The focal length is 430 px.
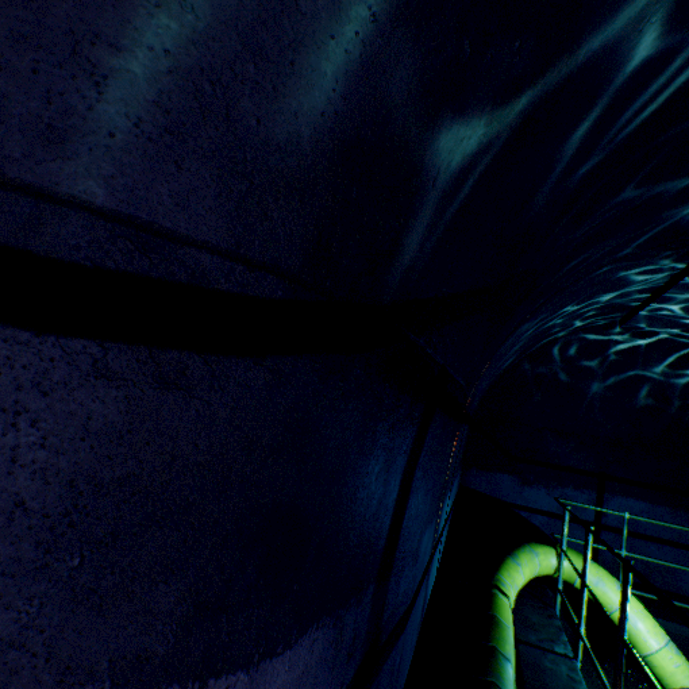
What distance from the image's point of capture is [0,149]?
0.68 m

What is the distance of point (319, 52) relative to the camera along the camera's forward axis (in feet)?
2.68

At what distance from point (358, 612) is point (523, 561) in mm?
4597

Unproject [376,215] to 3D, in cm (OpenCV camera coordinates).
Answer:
(8, -32, 105)

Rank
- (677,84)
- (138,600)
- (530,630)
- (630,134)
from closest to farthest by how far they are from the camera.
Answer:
(138,600), (677,84), (630,134), (530,630)

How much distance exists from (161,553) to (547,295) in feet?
11.5

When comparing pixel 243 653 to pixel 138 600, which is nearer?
pixel 138 600

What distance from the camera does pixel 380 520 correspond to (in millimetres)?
1612

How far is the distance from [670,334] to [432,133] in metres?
6.77

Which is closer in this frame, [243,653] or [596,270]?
[243,653]

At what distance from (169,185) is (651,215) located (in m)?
3.23

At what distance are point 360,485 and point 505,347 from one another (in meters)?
3.41

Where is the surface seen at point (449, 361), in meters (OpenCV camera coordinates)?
(0.49, 0.08, 2.04)

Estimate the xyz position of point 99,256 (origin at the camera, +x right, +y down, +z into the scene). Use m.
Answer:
(-0.43, -0.16, 0.75)

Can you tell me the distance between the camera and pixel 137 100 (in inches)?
28.4

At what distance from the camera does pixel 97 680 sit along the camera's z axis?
0.81 m

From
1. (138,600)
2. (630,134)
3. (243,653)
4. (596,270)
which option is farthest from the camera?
(596,270)

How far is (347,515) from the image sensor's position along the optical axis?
1329 mm

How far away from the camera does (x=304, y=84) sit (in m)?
0.83

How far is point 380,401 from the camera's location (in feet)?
4.48

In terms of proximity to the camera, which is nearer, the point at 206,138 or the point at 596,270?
the point at 206,138

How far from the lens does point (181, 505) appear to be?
0.88 m

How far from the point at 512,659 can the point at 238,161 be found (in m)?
4.30
